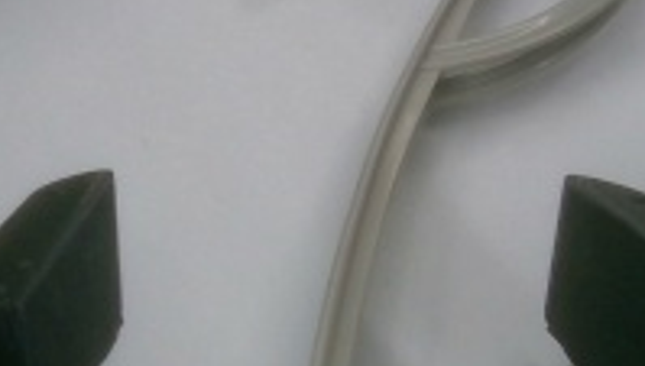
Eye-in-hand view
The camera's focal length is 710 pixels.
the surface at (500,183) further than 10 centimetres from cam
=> Yes.
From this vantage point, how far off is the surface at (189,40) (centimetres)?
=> About 25.5 centimetres.
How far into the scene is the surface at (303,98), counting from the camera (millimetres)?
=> About 232 millimetres.
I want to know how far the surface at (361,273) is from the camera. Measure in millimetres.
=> About 178 millimetres.
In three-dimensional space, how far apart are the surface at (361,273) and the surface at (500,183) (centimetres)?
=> About 5.3 centimetres.
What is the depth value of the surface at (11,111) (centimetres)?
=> About 25.6 centimetres.
